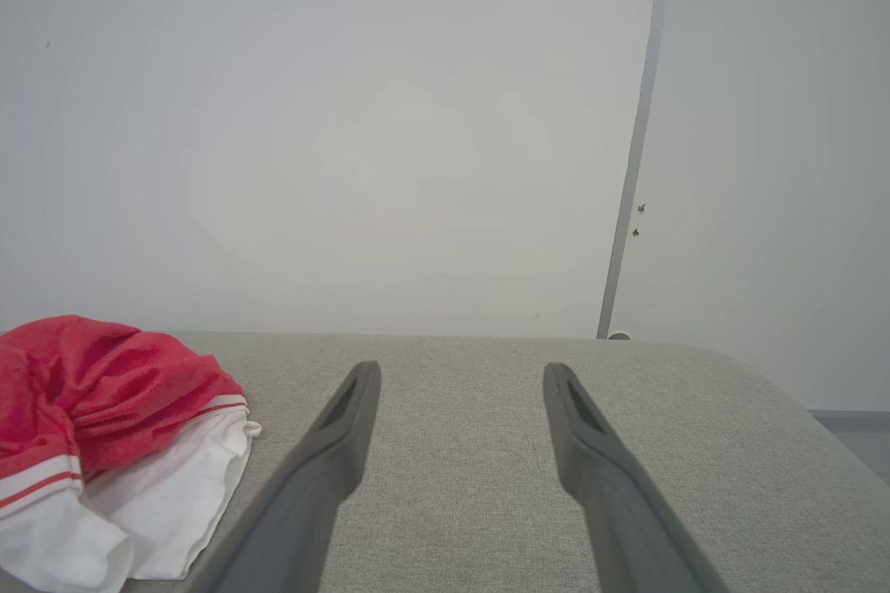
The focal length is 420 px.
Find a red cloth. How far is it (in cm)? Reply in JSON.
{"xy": [82, 387], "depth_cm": 24.5}
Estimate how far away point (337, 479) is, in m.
0.080
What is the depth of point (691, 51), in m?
0.556
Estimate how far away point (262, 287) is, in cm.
64.1
